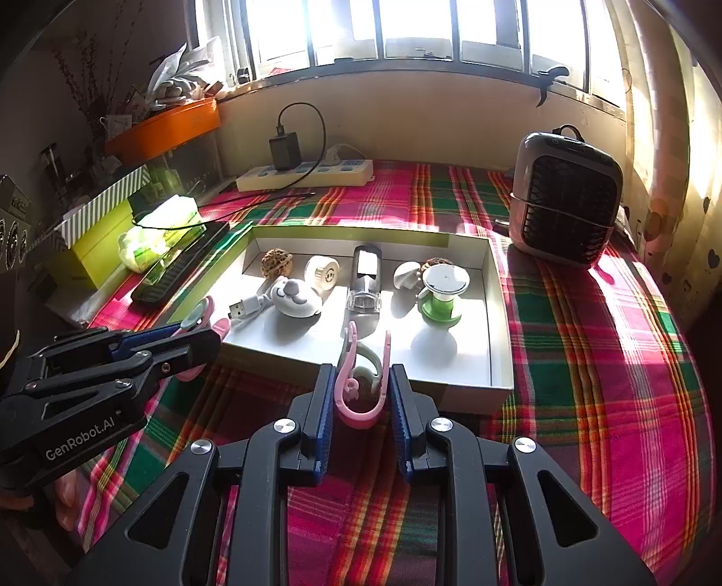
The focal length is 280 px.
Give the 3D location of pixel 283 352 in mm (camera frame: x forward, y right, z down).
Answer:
(199, -55, 37)

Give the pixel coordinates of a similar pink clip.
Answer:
(359, 397)

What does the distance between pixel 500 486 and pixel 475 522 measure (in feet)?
0.084

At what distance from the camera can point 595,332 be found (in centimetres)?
17.9

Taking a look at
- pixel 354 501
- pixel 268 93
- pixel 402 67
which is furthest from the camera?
pixel 268 93

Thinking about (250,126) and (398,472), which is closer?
(398,472)

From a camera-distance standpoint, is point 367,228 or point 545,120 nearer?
point 367,228

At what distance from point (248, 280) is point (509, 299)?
0.247m

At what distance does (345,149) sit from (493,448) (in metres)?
0.522

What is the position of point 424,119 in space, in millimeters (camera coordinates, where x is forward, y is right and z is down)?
(432, 125, -346)

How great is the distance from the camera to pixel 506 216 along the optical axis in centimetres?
32.4

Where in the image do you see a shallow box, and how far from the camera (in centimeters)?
[497,316], 18.0 centimeters

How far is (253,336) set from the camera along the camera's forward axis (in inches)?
8.34

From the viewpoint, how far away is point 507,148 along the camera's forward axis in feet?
1.374

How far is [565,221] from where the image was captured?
20.4cm

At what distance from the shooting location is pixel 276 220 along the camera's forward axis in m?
0.357

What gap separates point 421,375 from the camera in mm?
176

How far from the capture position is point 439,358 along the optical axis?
0.184m

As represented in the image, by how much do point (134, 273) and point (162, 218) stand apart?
0.094m
